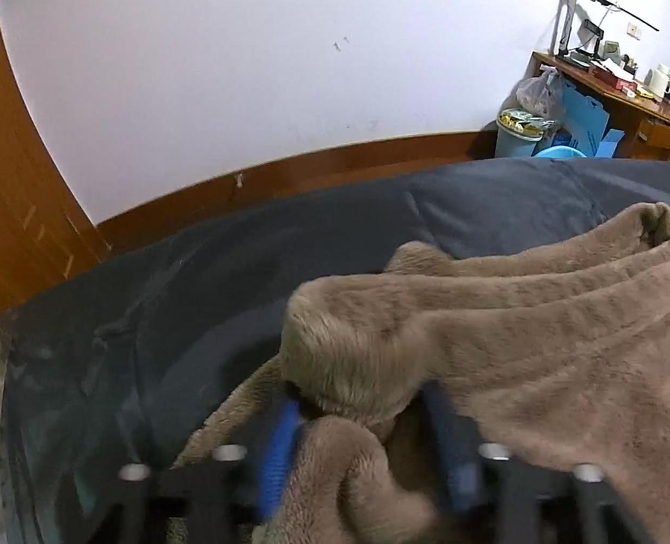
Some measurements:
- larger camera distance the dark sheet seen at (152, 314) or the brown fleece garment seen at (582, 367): the dark sheet
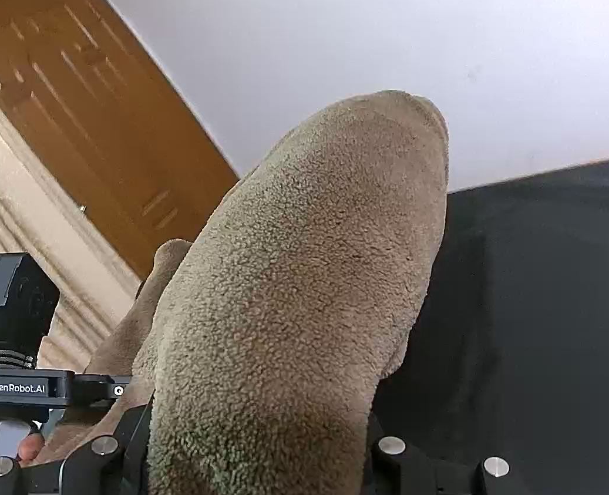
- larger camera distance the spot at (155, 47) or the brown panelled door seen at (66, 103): the spot at (155, 47)
